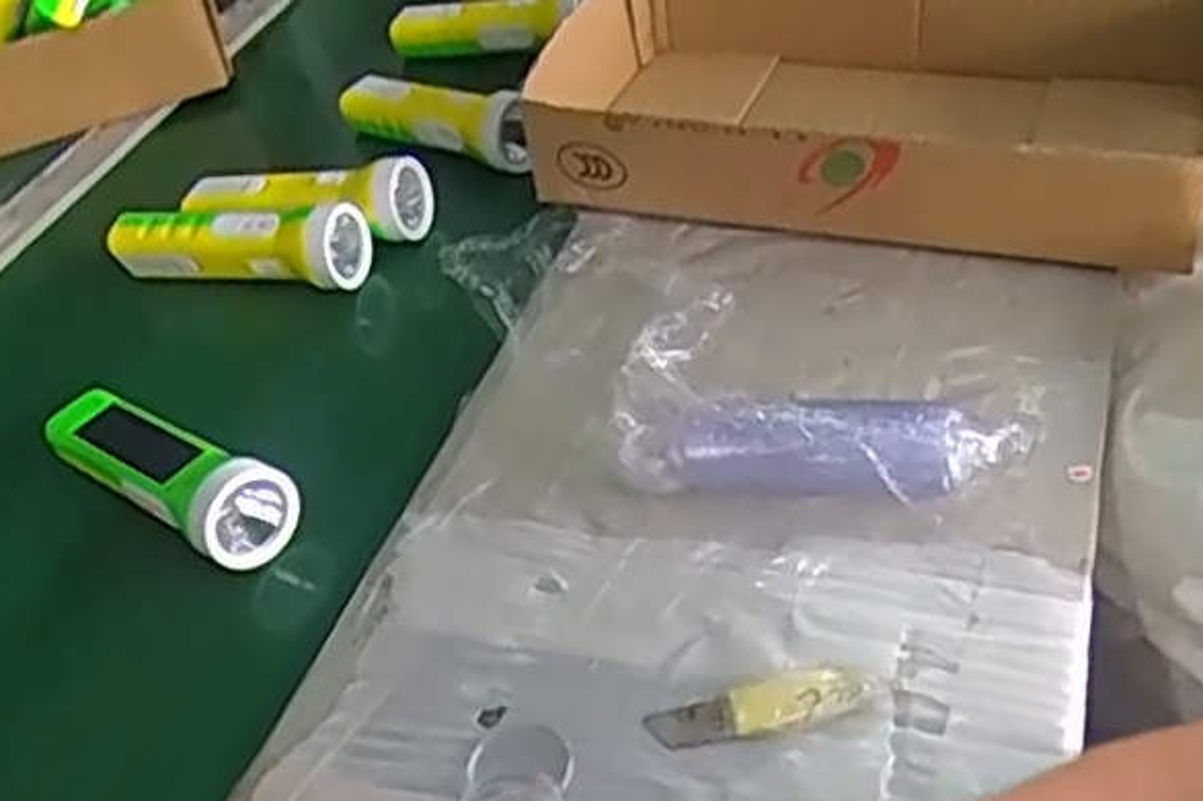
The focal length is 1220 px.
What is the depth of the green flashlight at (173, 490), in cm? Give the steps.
Edges: (63, 406), (287, 546)
Physical size across the line of sight ≈ 13.9 cm
Apparent size = √((287 − 63)² + (546 − 406)²) = 264 px
Distance = focal length × physical size / apparent size = 1220 × 13.9 / 264 = 64.2 cm
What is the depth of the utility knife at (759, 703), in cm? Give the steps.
Edges: (651, 735), (871, 679)
Physical size across the line of sight ≈ 9.8 cm
Apparent size = √((871 − 651)² + (735 − 679)²) = 227 px
Distance = focal length × physical size / apparent size = 1220 × 9.8 / 227 = 52.7 cm
